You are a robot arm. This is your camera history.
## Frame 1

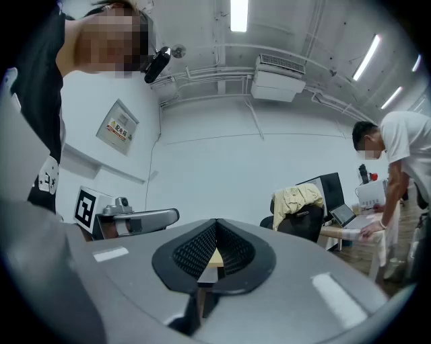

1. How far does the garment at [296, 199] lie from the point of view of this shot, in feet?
Depth: 1.5 feet.
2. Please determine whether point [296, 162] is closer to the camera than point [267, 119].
Yep.
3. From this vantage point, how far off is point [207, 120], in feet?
5.4 feet, roughly.
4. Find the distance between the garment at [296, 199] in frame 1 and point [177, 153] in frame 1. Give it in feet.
Straight line: 5.0 feet.
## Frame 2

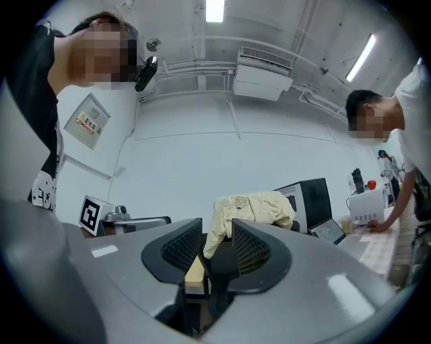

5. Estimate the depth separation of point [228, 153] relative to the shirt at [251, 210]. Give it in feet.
By about 3.1 feet.
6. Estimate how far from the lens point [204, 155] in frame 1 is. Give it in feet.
4.8 feet from the camera.
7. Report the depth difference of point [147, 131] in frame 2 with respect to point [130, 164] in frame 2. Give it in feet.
The gap is 0.6 feet.
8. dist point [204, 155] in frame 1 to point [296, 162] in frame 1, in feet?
Best guess: 4.7 feet.
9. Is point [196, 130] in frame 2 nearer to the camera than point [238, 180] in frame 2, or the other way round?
Point [238, 180] in frame 2 is closer to the camera.
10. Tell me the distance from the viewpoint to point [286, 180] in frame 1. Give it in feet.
I'd say 4.1 feet.
